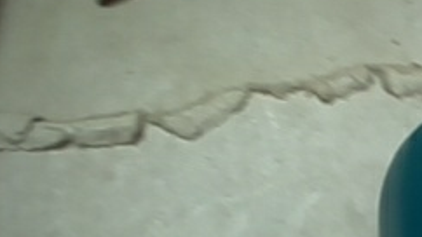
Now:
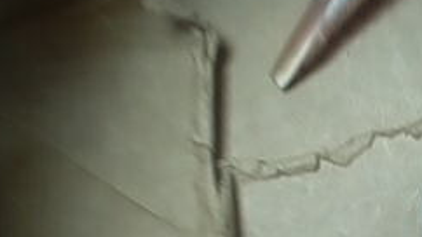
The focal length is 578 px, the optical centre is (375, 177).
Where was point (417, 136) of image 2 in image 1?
[327, 100]
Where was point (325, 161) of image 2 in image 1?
[154, 127]
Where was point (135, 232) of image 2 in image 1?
out of view
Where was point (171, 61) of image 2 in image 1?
out of view
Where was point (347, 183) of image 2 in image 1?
[191, 170]
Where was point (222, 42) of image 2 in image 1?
out of view
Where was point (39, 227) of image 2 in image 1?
out of view
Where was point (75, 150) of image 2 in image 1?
out of view
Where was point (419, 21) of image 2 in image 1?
out of view
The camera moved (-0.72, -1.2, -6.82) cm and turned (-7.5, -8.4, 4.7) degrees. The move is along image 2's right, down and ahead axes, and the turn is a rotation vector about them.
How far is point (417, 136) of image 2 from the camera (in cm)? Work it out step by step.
Same point in image 1: (327, 100)
Lens distortion: small
Corrected for the turn = (327, 100) rotated by (7.5, 8.4, -4.7) degrees = (402, 22)
Shift in y = 22 - 136 = -114 px
Pixels from centre = 22 - 177 = -155 px
Depth = (focal length * move down - pixels from centre * move ahead) / shift = (578 * (-1.2) - (-155) * (-6.82)) / (-114) = (-693.6 - 1057.1) / (-114) = -1750.7 / (-114) = 15.4 cm
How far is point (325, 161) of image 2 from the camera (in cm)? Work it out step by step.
Same point in image 1: (154, 127)
Lens distortion: small
Corrected for the turn = (154, 127) rotated by (7.5, 8.4, -4.7) degrees = (237, 68)
Shift in y = 68 - 161 = -93 px
Pixels from centre = 68 - 177 = -109 px
Depth = (focal length * move down - pixels from centre * move ahead) / shift = (578 * (-1.2) - (-109) * (-6.82)) / (-93) = (-693.6 - 743.38) / (-93) = -1436.98 / (-93) = 15.5 cm
